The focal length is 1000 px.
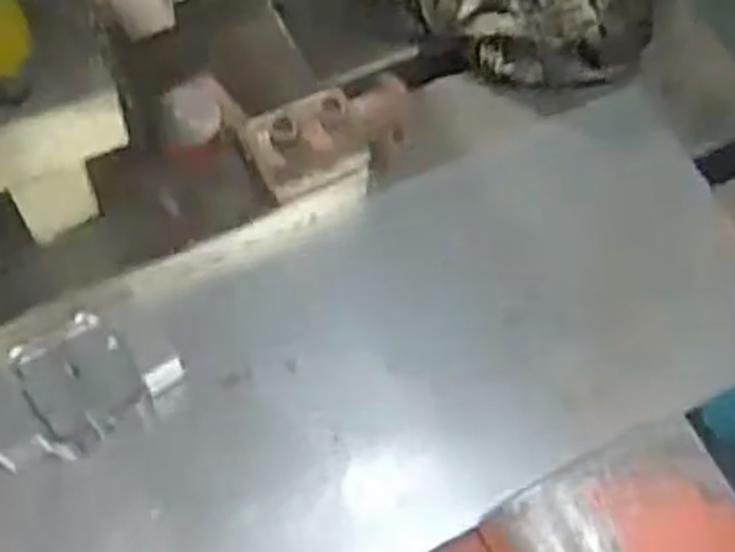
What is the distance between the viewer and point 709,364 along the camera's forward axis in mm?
581

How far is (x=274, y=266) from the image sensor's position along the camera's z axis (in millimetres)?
580

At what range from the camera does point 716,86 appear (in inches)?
25.77

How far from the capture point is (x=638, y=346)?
1.911 feet

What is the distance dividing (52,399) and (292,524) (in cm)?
14.3

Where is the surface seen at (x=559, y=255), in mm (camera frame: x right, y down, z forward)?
(115, -12, 597)

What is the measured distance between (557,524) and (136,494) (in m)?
0.222

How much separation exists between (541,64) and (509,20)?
0.035 m

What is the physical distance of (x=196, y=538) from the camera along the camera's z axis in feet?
1.729

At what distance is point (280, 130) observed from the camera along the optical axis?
0.540 m

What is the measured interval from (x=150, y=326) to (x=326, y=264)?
0.352ft

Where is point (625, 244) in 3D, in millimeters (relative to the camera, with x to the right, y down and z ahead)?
(154, -19, 600)

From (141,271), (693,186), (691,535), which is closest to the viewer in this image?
(691,535)

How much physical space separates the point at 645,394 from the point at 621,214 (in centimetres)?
11.0

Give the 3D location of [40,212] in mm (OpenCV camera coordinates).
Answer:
(-175, -34, 529)

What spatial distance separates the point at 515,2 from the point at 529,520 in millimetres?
314

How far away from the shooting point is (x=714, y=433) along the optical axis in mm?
867

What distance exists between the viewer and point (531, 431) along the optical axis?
1.827 ft

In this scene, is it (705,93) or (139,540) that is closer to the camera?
(139,540)

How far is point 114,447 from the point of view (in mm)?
533

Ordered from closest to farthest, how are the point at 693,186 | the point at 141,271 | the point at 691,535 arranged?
the point at 691,535 → the point at 141,271 → the point at 693,186

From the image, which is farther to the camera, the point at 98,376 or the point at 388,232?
the point at 388,232

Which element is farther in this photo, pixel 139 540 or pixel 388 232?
pixel 388 232
